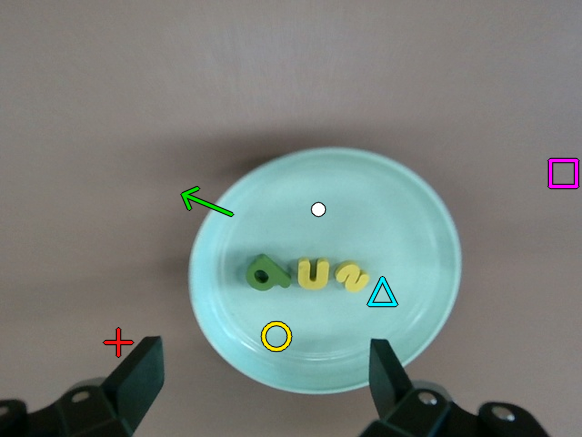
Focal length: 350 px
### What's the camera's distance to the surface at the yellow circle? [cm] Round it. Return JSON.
{"answer_cm": 29}

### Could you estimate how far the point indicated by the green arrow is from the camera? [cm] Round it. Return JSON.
{"answer_cm": 26}

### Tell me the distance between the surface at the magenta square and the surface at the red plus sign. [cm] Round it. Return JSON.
{"answer_cm": 38}

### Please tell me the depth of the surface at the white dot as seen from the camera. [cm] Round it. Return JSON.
{"answer_cm": 26}

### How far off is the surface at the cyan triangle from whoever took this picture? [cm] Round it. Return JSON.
{"answer_cm": 28}

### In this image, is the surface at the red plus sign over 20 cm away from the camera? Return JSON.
{"answer": true}

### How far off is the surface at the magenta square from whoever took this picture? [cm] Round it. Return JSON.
{"answer_cm": 27}

